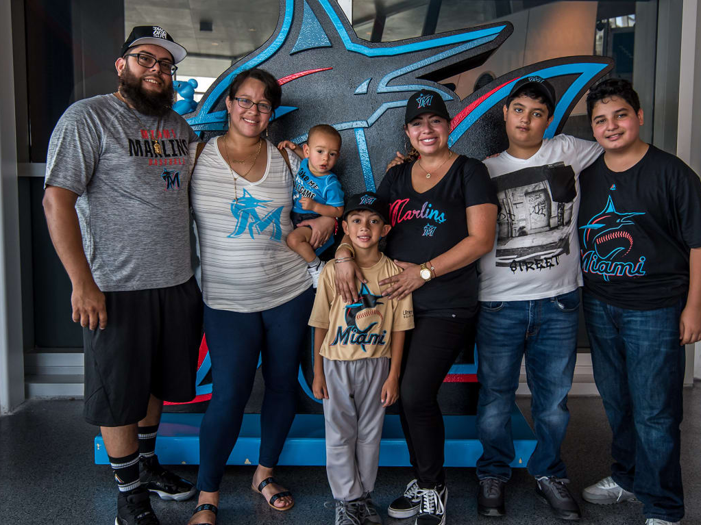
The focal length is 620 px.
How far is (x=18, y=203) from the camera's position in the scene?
150 inches

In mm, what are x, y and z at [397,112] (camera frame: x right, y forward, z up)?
(245, 3244, 782)

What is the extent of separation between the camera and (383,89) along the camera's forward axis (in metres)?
3.24

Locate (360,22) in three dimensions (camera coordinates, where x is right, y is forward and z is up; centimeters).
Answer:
(7, 382, 147)

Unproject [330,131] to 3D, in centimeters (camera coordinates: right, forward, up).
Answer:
(-8, 260, 54)

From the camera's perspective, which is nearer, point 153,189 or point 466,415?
point 153,189

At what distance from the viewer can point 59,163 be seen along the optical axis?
209cm

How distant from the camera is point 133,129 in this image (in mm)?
2258

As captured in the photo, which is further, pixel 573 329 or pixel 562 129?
pixel 562 129

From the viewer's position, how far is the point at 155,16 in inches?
153

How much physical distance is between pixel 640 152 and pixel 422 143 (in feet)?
2.57

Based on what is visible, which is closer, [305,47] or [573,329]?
[573,329]

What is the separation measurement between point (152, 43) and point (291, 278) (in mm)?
1004

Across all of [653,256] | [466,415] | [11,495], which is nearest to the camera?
[653,256]

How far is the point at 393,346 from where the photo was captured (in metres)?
2.32

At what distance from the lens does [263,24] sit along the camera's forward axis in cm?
388

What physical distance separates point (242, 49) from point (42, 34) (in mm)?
1229

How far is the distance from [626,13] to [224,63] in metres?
2.56

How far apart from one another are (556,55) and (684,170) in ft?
6.61

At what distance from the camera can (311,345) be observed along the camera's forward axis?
3.36 m

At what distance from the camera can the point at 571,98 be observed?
3330mm

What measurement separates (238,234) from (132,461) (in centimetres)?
93

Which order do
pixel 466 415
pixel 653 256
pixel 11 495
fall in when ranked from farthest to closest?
pixel 466 415
pixel 11 495
pixel 653 256
